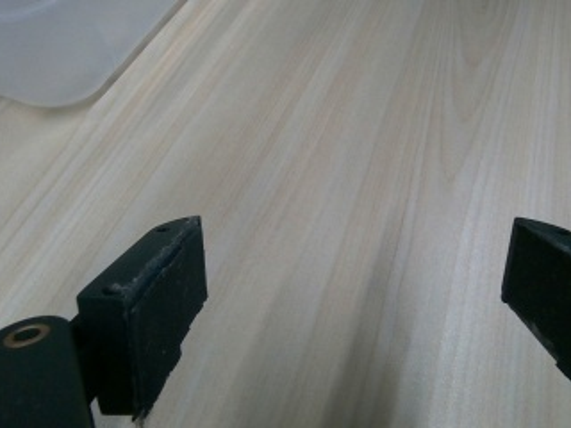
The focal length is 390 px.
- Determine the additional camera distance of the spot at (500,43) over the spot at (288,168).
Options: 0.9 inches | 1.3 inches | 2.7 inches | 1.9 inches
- 1.9 inches
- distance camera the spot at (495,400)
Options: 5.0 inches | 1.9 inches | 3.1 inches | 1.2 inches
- 5.0 inches
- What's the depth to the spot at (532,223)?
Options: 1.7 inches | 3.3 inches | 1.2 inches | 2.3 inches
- 3.3 inches
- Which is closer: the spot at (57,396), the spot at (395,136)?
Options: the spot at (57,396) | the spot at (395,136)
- the spot at (57,396)
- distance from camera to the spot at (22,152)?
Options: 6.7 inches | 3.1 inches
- 6.7 inches
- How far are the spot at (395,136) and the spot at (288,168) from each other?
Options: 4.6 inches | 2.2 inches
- 2.2 inches
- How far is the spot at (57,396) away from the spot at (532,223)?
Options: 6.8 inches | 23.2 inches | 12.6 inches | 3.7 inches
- 3.7 inches
